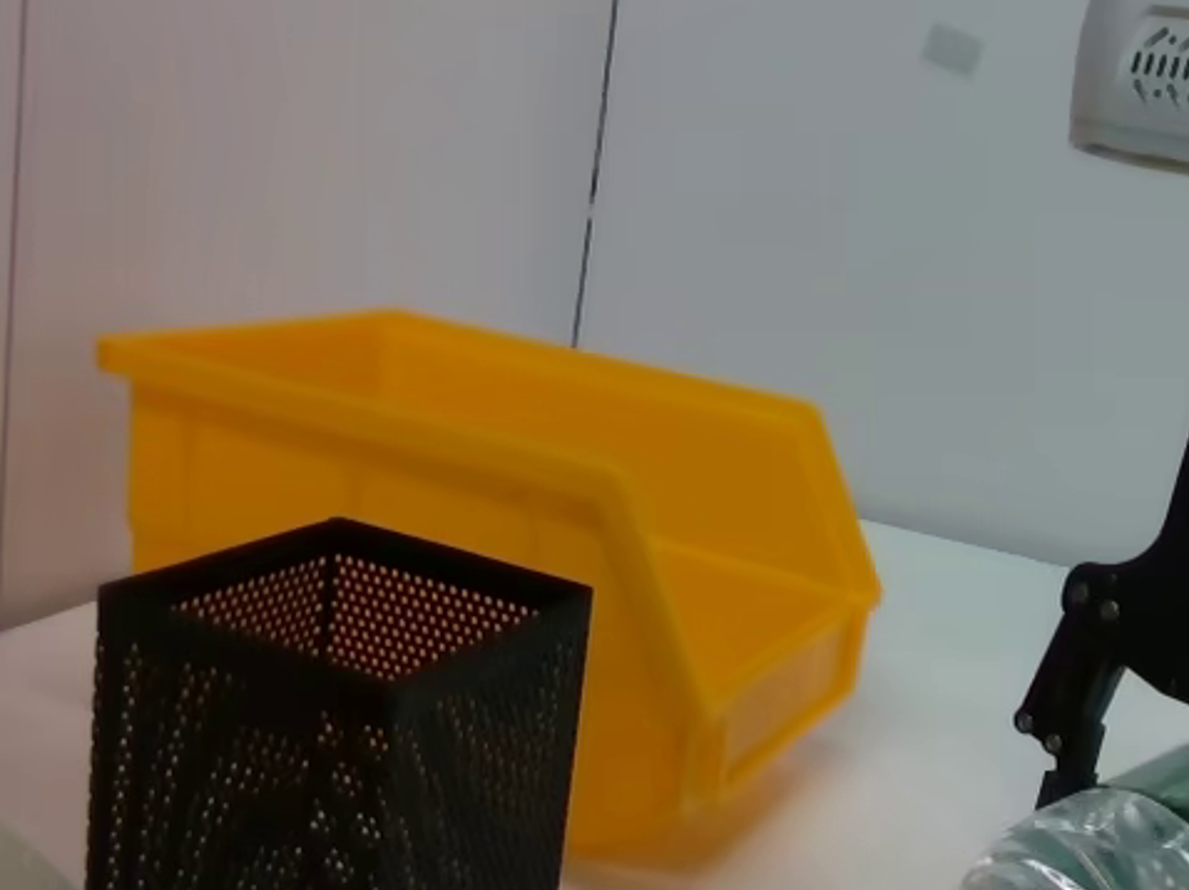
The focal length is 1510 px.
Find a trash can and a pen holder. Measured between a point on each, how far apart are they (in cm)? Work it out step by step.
Trash can: pixel (498, 538), depth: about 41.6 cm
Pen holder: pixel (324, 786), depth: about 27.8 cm
Gap in the image plane: about 3.5 cm
Depth gap = 41.6 - 27.8 = 13.8 cm
Distance = sqrt(gap in the image plane^2 + depth gap^2) = sqrt(3.5^2 + 13.8^2) = 14.2 cm
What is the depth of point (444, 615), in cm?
34.7
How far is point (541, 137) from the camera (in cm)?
81.8
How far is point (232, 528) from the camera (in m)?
0.454
